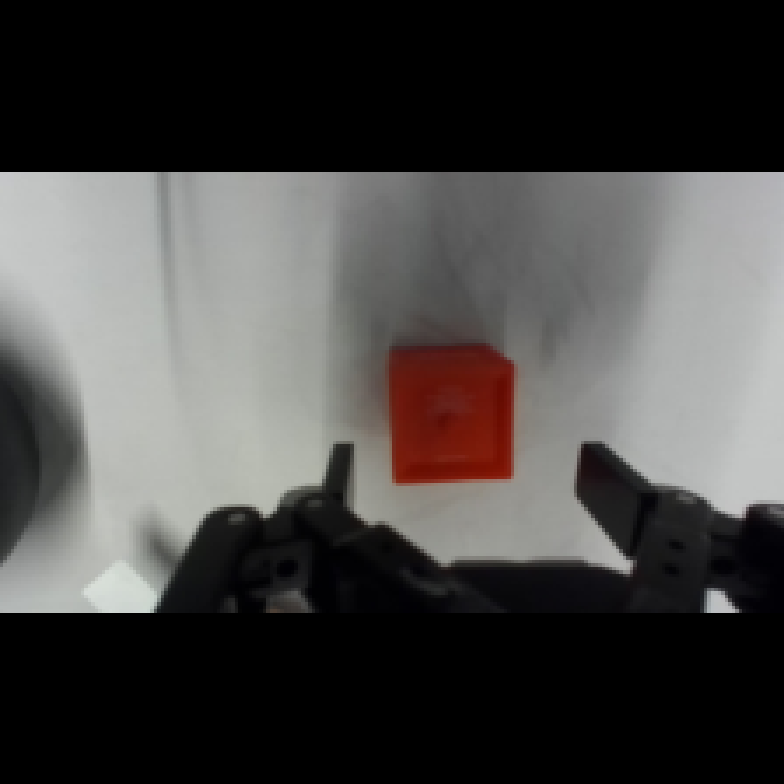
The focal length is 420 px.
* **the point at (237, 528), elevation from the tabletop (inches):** 6
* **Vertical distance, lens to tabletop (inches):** 9
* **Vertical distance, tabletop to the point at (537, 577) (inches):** 6
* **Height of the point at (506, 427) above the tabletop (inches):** 2
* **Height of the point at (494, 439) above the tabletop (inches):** 2
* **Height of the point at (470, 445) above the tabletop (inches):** 2
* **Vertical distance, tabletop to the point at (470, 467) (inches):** 2
